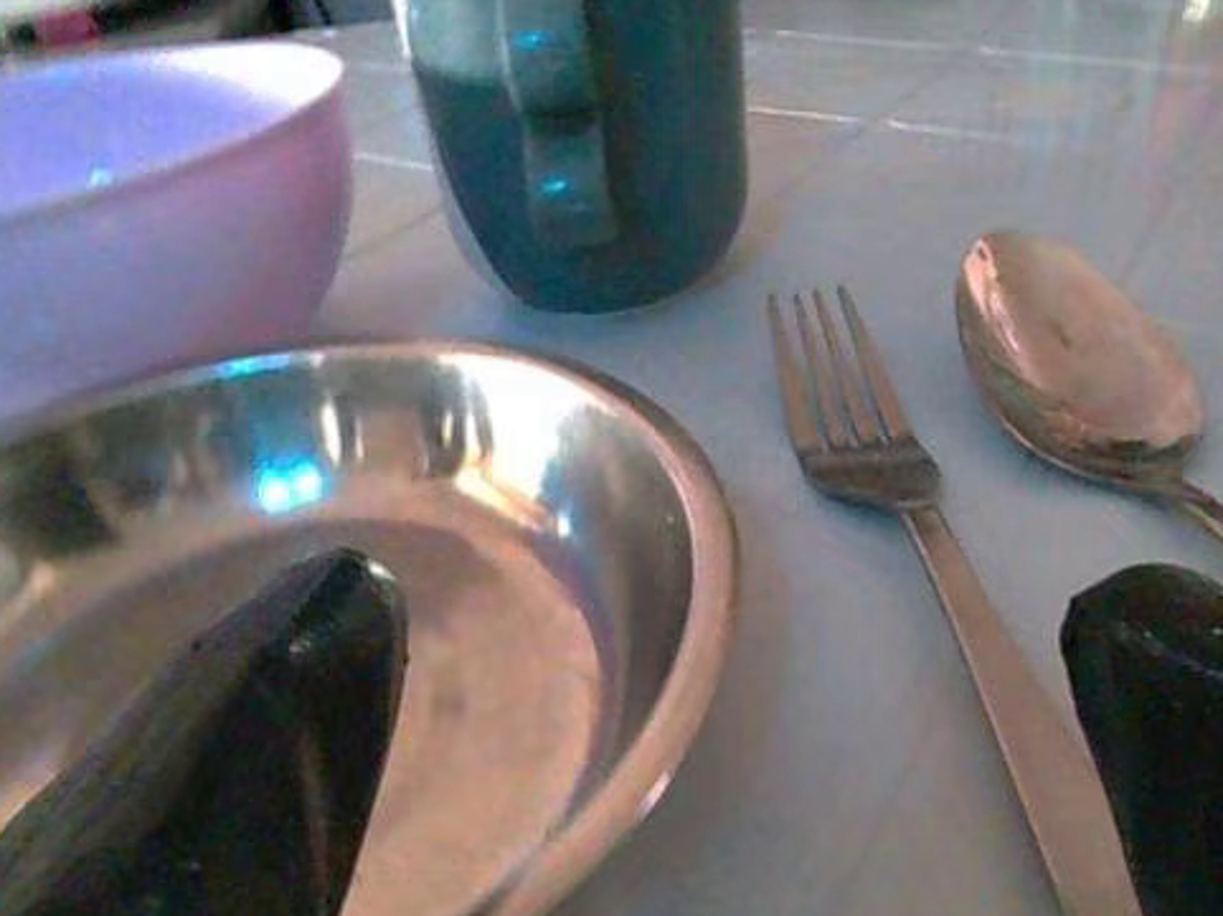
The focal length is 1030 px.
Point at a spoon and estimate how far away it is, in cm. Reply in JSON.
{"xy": [1074, 369], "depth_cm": 18.5}
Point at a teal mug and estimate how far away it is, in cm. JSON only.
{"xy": [579, 74], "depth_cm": 19.3}
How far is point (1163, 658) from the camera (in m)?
0.08
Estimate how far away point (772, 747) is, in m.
0.14
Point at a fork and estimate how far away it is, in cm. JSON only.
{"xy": [861, 455], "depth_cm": 19.1}
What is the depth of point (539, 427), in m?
0.18
